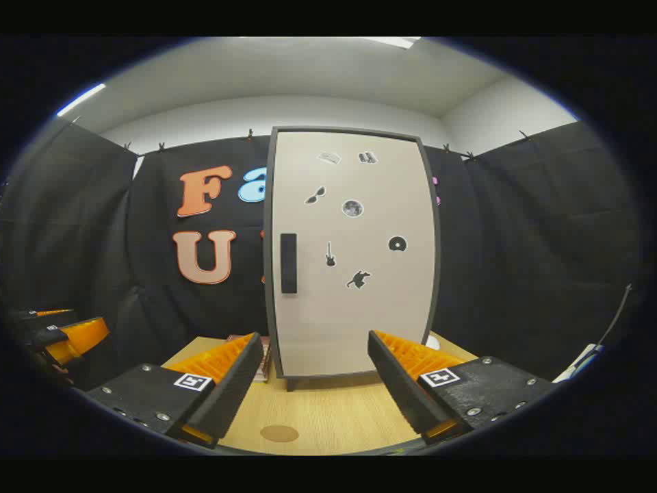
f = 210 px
### Estimate how far from the lens pixel 406,394 is. [cm]
6.5

### What distance separates pixel 148,180 from pixel 146,272, in cm?
53.9

### What distance separates pixel 406,365 from pixel 145,246, in cm?
112.3

### how far away is pixel 283,129 from pixel 195,395
[cm]
49.8

### Is the gap between the camera and pixel 148,180 smaller than 32 centimeters?
No.

### what is distance of pixel 146,272 to the camera
[cm]
70.6

